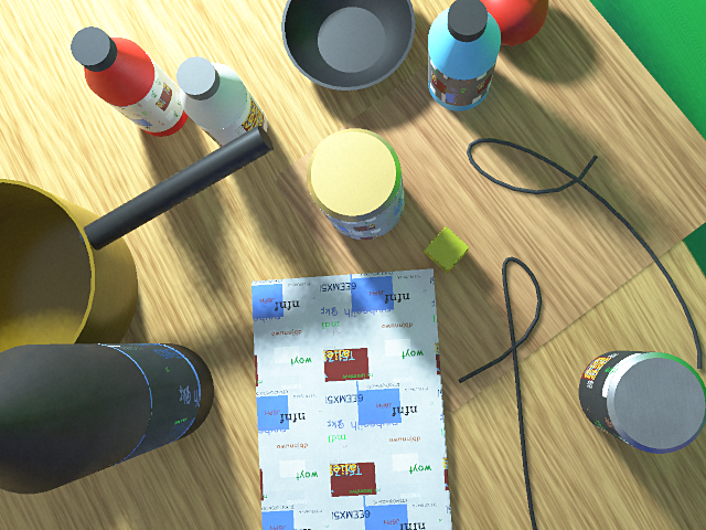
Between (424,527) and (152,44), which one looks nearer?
(424,527)

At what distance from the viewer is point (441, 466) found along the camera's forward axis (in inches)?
25.03

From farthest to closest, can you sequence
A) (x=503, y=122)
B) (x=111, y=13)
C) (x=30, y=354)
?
(x=111, y=13) → (x=503, y=122) → (x=30, y=354)

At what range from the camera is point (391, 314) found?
65.4cm

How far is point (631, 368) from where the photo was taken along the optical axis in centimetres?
53.5

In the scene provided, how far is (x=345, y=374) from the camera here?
0.65m

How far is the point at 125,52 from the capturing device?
581 millimetres

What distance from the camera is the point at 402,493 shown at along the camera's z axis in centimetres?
63.7

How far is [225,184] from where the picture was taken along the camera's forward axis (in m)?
0.69

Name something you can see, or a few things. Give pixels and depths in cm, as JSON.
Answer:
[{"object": "pot", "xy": [39, 264], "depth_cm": 69.8}, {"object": "can", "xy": [356, 182], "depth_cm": 56.8}, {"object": "bottle", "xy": [129, 81], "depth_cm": 59.0}]

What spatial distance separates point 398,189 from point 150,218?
0.656ft

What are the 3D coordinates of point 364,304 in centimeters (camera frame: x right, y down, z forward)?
(1.1, 3.5, 65.7)

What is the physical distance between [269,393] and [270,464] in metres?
0.06

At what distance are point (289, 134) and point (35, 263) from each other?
264mm

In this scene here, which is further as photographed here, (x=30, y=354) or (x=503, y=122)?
(x=503, y=122)

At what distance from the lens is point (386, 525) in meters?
0.64

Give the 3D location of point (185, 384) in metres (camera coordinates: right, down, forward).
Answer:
(-0.134, 0.096, 0.600)

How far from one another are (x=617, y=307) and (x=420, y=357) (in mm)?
181
